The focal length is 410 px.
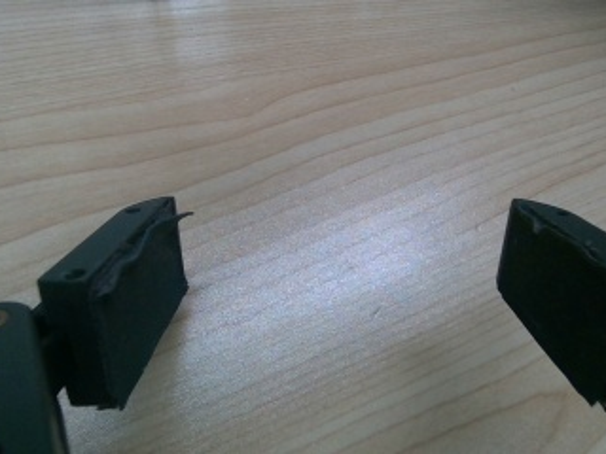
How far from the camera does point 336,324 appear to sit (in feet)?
0.374

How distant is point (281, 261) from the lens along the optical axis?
12.1cm

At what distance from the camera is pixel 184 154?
135 millimetres

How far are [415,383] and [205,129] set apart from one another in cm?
10.4

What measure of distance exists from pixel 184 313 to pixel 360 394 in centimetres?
5.1

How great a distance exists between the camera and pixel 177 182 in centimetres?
12.9

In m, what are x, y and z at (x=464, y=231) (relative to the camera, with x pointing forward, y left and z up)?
(0.138, -0.055, -0.002)

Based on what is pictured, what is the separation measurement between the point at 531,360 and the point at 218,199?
0.105 m

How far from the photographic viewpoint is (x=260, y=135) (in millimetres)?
144

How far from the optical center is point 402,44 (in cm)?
18.5

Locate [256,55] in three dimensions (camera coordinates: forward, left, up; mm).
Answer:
(164, 18, 68)

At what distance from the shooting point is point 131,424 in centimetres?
9.4

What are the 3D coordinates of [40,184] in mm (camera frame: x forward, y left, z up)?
(121, 76, 12)

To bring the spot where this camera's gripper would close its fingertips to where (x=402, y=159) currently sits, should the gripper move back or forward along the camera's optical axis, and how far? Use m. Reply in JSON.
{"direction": "forward", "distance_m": 0.038}

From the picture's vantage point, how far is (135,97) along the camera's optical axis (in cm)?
14.3

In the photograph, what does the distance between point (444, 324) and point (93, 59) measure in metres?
0.149

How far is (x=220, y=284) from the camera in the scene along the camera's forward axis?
11.5 cm

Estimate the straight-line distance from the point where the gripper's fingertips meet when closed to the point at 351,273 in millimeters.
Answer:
17

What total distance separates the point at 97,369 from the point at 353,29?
0.172 m

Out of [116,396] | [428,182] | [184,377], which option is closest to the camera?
[116,396]

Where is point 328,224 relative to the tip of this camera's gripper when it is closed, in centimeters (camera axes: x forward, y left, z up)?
(1.9, 0.5, 0.3)

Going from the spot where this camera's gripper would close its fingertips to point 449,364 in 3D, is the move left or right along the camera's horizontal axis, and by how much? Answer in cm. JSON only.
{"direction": "right", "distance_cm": 2.7}

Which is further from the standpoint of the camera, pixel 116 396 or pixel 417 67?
pixel 417 67

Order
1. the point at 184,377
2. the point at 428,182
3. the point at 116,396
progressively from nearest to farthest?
the point at 116,396 → the point at 184,377 → the point at 428,182

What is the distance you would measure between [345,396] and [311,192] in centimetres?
6.4

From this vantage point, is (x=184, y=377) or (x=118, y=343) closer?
(x=118, y=343)

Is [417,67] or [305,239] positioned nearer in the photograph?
[305,239]
